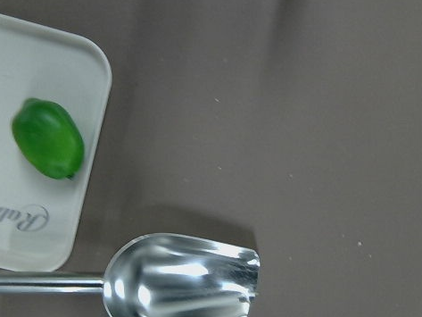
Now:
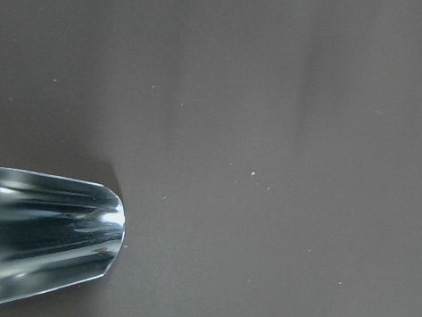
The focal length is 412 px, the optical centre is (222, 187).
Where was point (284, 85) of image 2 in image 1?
[388, 177]
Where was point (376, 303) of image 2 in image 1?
out of view
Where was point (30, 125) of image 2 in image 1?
[197, 200]
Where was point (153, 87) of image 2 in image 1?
[290, 175]
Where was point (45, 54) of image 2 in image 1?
[213, 149]
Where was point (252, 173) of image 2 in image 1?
[359, 243]
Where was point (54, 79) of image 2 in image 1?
[218, 167]
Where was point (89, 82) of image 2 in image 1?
[243, 170]
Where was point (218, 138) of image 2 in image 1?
[335, 215]
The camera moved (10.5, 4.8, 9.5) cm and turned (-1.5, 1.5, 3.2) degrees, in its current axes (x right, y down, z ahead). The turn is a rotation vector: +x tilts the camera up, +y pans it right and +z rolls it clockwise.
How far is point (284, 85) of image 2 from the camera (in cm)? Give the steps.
Match in image 1: (388, 177)
Lens distortion: small
Without the rotation = (388, 177) rotated by (1.5, -1.5, -3.2) degrees = (375, 157)
Shift in x = 375 − 284 = 91 px
Pixels from centre = 375 − 222 = 153 px
Depth = (focal length × move right − pixels from centre × move ahead) ÷ shift = (412 × 10.5 − 153 × 9.5) ÷ 91 = (4326 − 1453.5) ÷ 91 = 2872.5 ÷ 91 = 31.6 cm
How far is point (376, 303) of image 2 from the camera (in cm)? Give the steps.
Match in image 1: out of view, so can't triangulate
Depth by eye ≈ 35.1 cm
